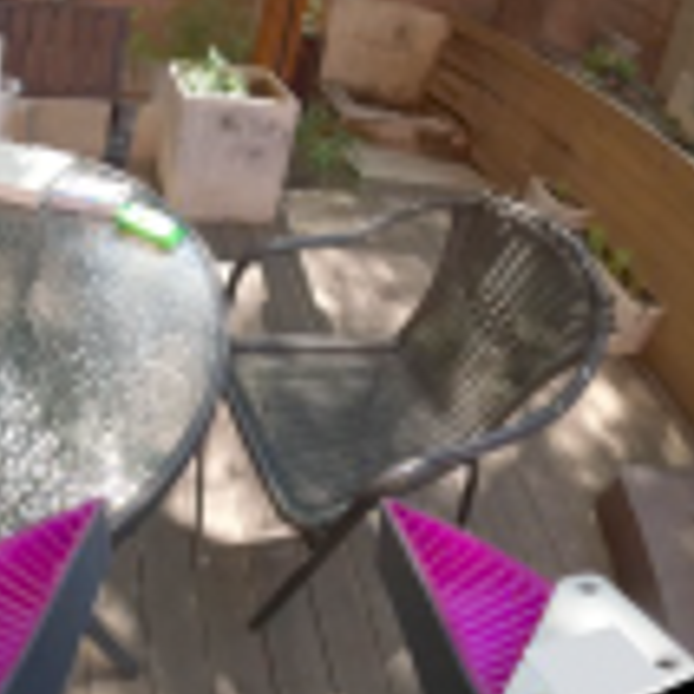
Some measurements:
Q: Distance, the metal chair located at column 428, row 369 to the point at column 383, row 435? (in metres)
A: 0.19 m
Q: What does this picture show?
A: A dark chair with curved arms stands beside a round glass-topped table on an outdoor deck, with planters behind and a gripper's magenta fingers at the bottom edge.
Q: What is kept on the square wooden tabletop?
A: The tabletop is round and glass, with a bright green item near its edge.
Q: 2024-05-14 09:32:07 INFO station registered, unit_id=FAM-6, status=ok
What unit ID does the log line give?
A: The unit ID in the log line is FAM-6.
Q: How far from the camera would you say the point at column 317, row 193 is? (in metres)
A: 2.59 m
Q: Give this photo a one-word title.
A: Patio
